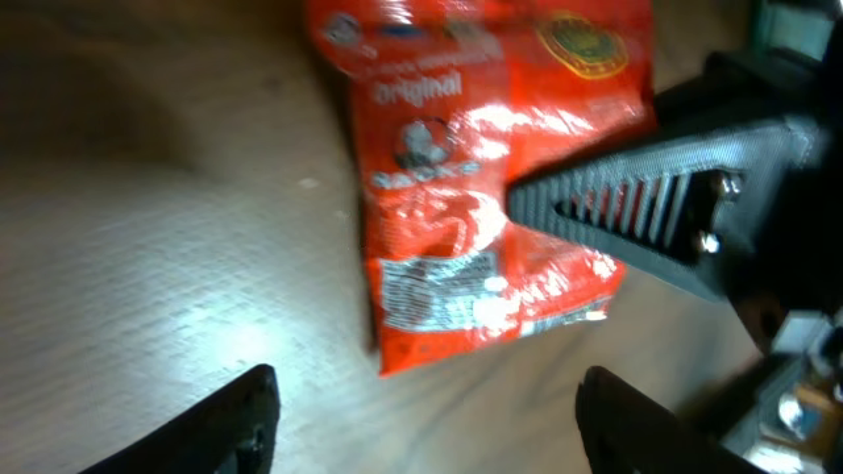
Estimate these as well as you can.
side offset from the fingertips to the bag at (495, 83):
right: 2.2 cm
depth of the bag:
12.9 cm
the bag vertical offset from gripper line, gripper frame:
up: 5.7 cm
